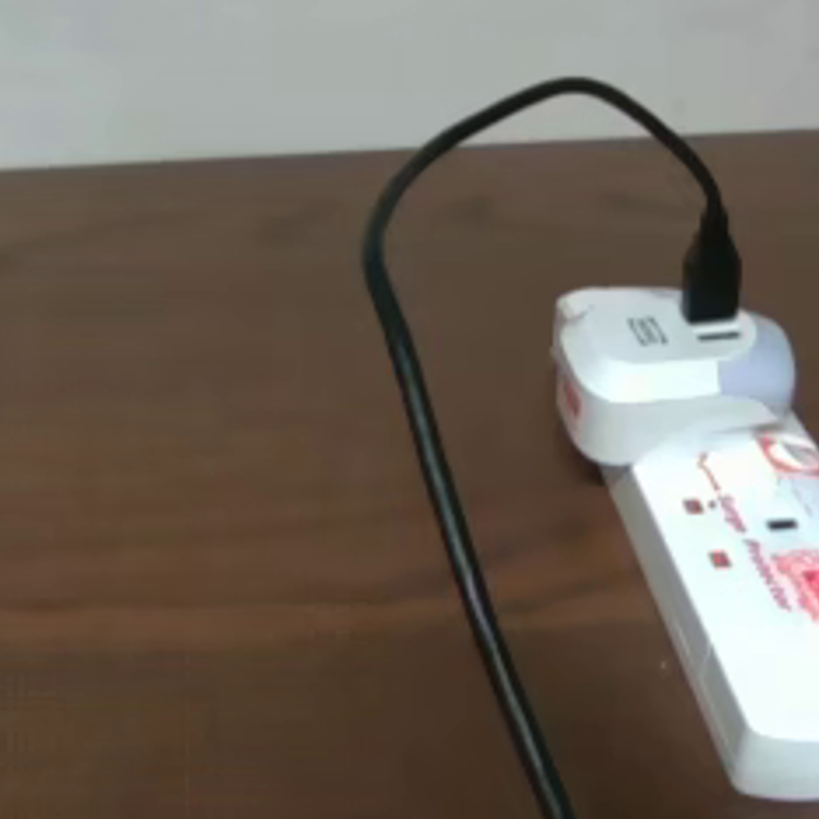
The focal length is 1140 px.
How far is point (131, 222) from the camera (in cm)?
55.0
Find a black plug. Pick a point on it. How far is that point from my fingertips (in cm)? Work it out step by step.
Where the fingertips would meet: pixel (372, 744), depth ≈ 9.5 cm
Black plug: pixel (715, 260), depth ≈ 34.9 cm
Ahead = object depth - fingertip depth = 34.9 - 9.5 = 25.4 cm
Right of the fingertips ≈ 10.5 cm
Down from the fingertips ≈ -5.5 cm
Distance = sqrt(ahead^2 + right^2 + down^2) = sqrt(25.4^2 + 10.5^2 + (-5.5)^2) = 28.0 cm
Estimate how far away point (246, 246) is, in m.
0.526
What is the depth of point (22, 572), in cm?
34.7
